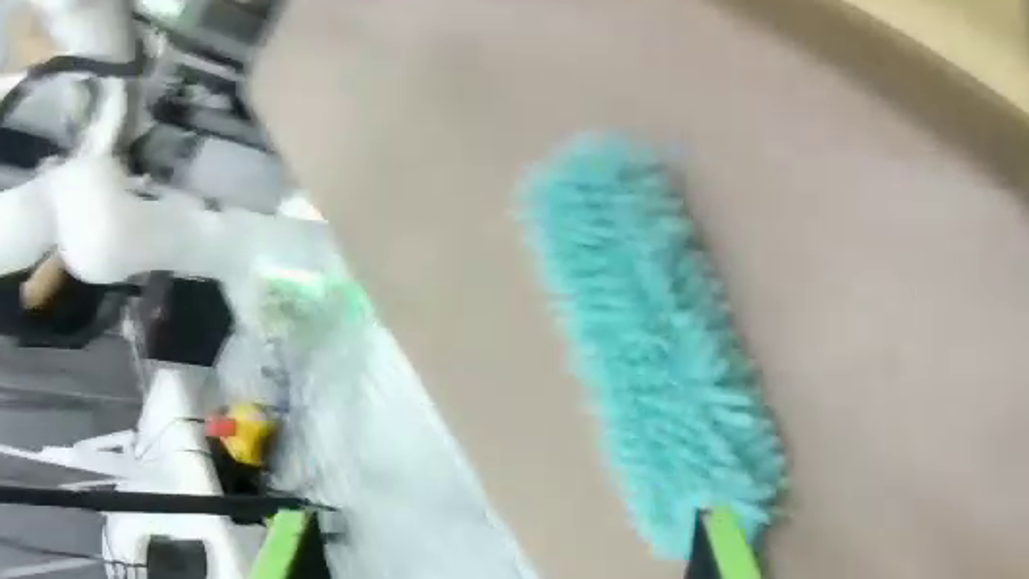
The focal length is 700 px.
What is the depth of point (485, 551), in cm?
74.2
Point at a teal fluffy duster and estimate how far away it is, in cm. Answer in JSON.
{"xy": [690, 439], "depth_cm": 40.4}
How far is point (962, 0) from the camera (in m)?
0.19
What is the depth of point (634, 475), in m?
0.43
